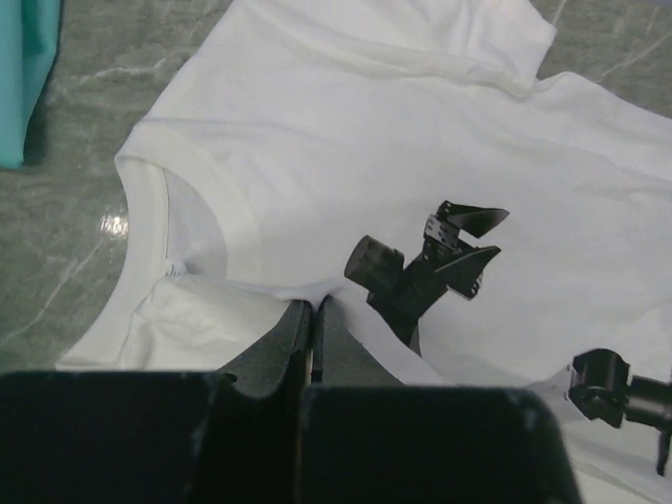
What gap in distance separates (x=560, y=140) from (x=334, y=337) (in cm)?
32.6

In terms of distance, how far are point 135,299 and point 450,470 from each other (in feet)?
1.000

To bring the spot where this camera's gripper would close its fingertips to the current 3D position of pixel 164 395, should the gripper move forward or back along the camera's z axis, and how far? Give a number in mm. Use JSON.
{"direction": "back", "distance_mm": 116}

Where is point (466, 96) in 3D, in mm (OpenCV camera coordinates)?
(107, -128, 331)

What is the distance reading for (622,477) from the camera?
1.094 feet

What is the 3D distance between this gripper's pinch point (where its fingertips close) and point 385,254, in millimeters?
176

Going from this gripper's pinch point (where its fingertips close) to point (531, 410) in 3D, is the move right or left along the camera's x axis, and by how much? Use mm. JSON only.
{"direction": "right", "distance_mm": 22}

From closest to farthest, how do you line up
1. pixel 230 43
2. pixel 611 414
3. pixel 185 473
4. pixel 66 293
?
pixel 185 473 → pixel 66 293 → pixel 230 43 → pixel 611 414

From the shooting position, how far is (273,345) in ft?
0.313

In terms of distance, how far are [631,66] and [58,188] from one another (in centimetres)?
47.2

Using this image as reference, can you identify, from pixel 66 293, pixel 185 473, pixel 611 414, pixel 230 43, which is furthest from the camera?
pixel 611 414

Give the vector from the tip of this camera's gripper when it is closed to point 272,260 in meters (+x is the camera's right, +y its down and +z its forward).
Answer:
(-0.040, -0.013, 0.158)

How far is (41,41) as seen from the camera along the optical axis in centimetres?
28.5

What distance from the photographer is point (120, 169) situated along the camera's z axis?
29.6 cm

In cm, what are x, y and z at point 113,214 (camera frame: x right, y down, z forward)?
(-15.9, -2.9, 29.5)

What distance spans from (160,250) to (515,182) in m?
0.282

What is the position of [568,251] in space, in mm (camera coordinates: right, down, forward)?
(194, -3, 337)

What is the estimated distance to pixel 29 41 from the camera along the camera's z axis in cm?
28.1

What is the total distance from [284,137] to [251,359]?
0.252 meters

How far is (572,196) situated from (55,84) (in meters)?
0.409

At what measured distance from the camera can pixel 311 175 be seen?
31.3cm

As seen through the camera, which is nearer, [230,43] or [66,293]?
[66,293]

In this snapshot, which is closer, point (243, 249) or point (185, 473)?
point (185, 473)

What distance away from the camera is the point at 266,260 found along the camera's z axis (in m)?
0.307

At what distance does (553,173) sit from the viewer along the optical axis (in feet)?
1.109

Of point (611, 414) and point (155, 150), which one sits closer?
point (155, 150)

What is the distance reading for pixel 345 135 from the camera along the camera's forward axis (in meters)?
0.318
